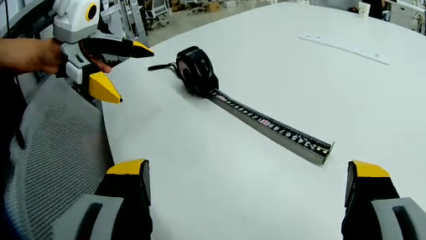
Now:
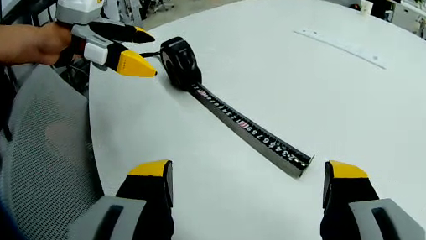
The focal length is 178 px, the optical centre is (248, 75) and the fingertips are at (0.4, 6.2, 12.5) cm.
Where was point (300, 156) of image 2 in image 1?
[321, 144]
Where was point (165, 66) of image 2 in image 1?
[181, 75]
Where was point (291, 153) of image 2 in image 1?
[313, 143]
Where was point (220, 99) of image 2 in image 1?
[239, 102]
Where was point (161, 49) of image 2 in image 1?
[177, 58]
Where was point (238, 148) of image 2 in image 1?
[261, 144]
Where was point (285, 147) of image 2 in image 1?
[307, 138]
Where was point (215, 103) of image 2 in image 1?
[235, 106]
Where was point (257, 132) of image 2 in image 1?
[278, 128]
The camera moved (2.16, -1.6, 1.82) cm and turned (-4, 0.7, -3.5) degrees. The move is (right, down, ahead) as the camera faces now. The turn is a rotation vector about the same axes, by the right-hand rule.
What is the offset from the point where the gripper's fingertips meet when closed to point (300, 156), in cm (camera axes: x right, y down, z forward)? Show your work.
Same point in image 1: (321, 144)
Lens distortion: large, but it mostly cancels out here
With the camera's turn undone = (321, 144) rotated by (4, -0.7, 3.5) degrees = (313, 134)
Disparity in y = 134 - 156 = -22 px
Pixels from centre = 134 - 75 = 59 px
Depth = (focal length · move down - pixels from centre · move ahead) / disparity = (178 · (-1.6) - 59 · 1.82) / (-22) = (-284.8 - 107.38) / (-22) = -392.18 / (-22) = 17.8 cm
Right of the camera ≈ 5.7 cm
Down from the camera ≈ 8.9 cm
From the fingertips = (right, down, depth) - fingertips = (5.7, 8.9, 17.8) - (0.4, 6.2, 12.5) = (5.3, 2.7, 5.3) cm
Between the fingers? no
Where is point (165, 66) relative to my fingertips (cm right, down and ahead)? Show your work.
Same point in image 1: (181, 75)
Lens distortion: too large to triangulate
Depth by eye ≈ 32.1 cm
Right of the camera ≈ -16.3 cm
Down from the camera ≈ -1.8 cm
From the fingertips = (right, down, depth) - fingertips = (-16.3, -1.8, 32.1) - (0.4, 6.2, 12.5) = (-16.7, -8.0, 19.6) cm
Between the fingers? no
